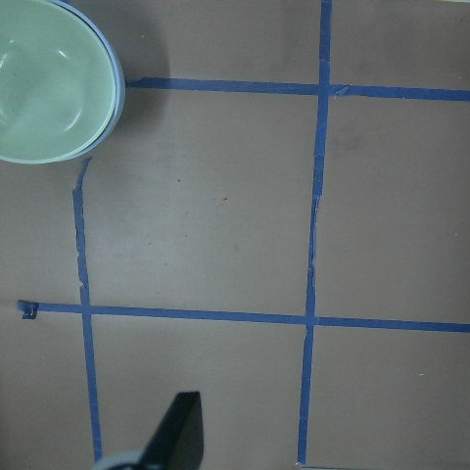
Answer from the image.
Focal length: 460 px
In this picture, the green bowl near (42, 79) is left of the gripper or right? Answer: left
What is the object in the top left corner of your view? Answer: A pale green bowl
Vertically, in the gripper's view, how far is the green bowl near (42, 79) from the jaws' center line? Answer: up by 7 inches
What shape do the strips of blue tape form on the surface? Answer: A rectangular grid
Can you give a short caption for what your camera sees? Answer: Bowl on a surface marked with blue tape
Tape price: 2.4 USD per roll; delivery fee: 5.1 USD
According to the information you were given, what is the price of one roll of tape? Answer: 2.4 USD
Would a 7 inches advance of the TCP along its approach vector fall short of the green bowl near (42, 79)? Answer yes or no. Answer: yes
